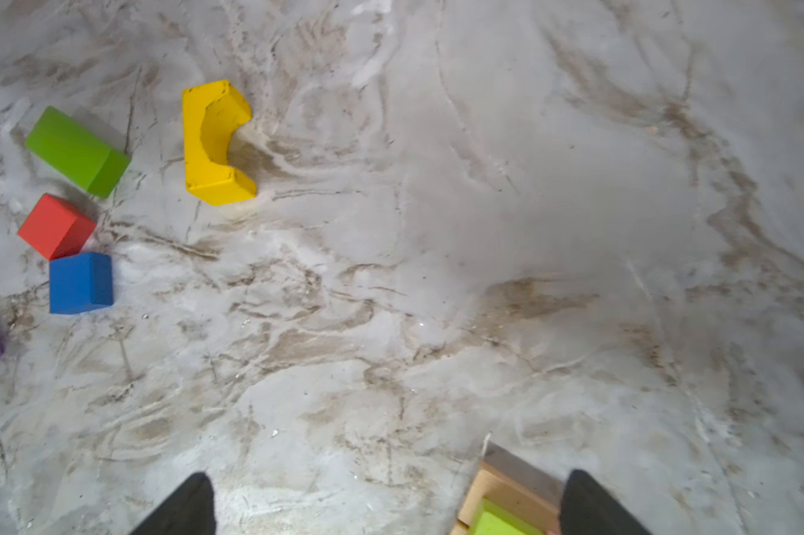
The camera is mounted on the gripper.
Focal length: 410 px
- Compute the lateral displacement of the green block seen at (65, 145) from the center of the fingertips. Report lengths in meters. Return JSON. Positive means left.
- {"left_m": 0.198}
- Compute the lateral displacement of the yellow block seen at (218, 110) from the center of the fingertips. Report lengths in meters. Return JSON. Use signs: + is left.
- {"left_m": 0.095}
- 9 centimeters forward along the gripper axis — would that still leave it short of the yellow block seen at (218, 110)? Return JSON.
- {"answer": true}
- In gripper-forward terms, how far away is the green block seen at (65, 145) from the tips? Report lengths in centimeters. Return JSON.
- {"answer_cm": 19.7}
